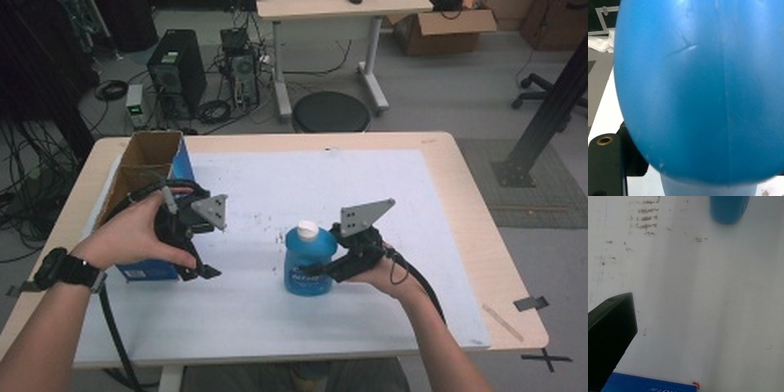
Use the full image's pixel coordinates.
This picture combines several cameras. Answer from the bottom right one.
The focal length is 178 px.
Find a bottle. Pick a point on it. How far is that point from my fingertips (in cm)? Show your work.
Where the fingertips would meet: at (714, 305), depth: about 11.4 cm
Bottle: at (729, 208), depth: about 19.6 cm
Forward = object depth - fingertip depth = 19.6 - 11.4 = 8.2 cm
Right of the fingertips: about 2.3 cm
Down from the fingertips: about -10.3 cm
Distance = sqrt(forward^2 + right^2 + down^2) = sqrt(8.2^2 + 2.3^2 + (-10.3)^2) = 13.4 cm
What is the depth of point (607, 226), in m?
0.250
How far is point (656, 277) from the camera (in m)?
0.239
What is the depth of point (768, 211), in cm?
23.0
